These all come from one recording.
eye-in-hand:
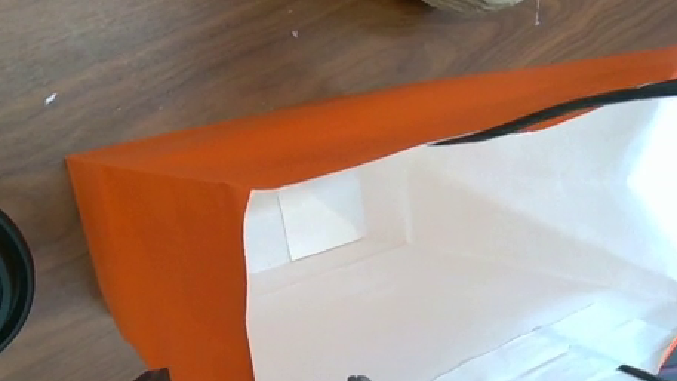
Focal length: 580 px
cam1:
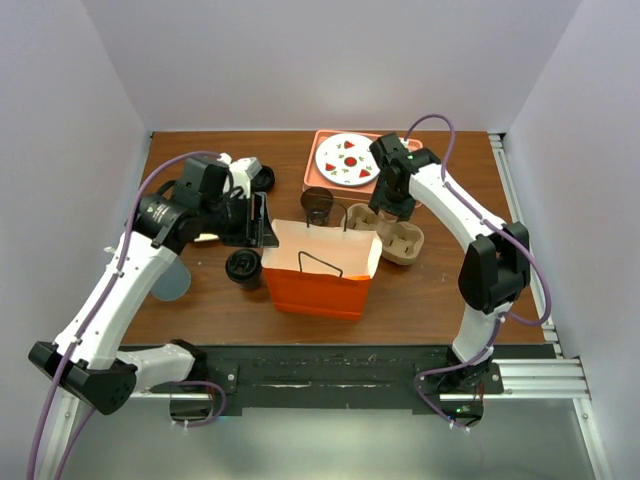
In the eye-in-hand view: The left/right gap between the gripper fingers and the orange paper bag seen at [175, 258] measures 29 mm left.
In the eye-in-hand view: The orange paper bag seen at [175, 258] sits 192 mm from the camera.
